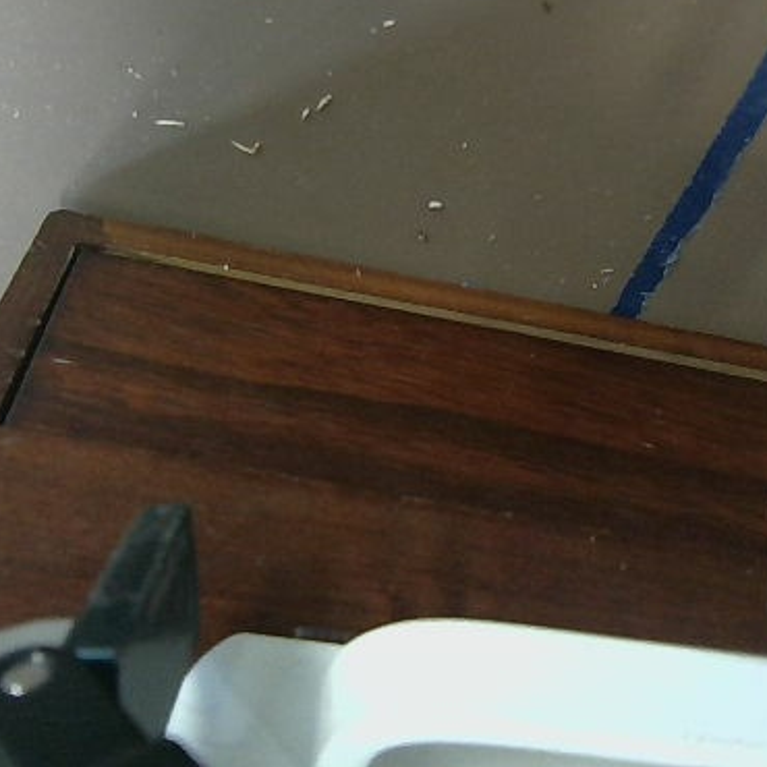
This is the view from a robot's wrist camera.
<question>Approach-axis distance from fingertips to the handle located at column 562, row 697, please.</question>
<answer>18 millimeters</answer>
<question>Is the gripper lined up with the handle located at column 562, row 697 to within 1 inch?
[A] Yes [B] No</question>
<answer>[B]</answer>
